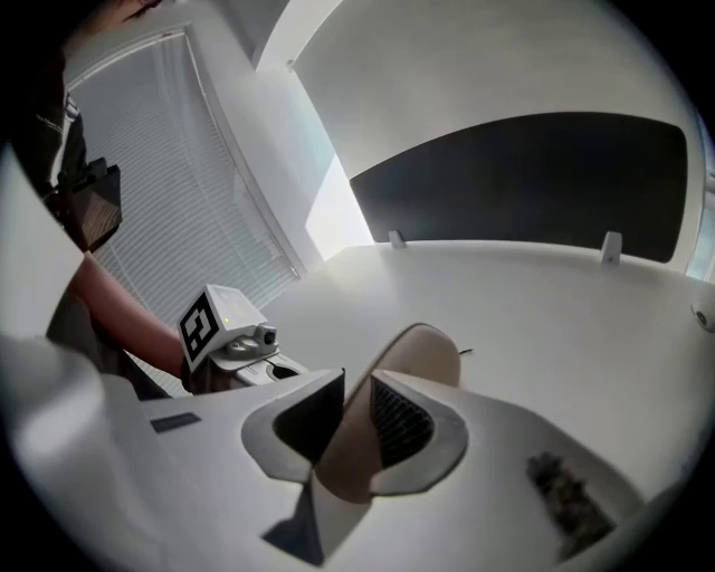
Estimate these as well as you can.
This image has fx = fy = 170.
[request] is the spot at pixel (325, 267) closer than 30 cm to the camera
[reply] no
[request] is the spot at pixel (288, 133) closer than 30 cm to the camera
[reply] no
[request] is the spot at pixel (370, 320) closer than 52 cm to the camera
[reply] yes
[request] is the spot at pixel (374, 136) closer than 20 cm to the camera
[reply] no
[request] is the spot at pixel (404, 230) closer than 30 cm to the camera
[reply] no
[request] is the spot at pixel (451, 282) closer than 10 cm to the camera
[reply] no
